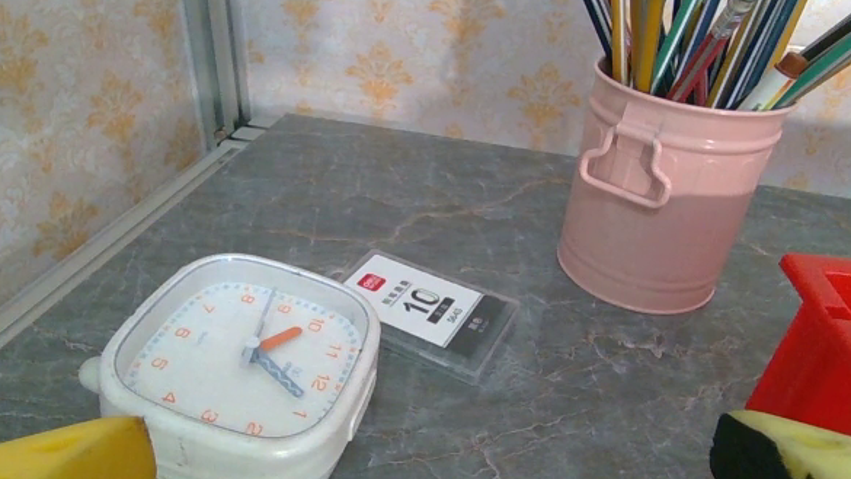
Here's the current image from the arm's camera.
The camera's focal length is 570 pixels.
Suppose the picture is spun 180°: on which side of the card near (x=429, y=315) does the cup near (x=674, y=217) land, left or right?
Left.
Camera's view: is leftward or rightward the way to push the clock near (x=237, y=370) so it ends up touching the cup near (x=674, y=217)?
Rightward.
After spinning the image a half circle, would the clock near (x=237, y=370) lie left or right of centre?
Right.
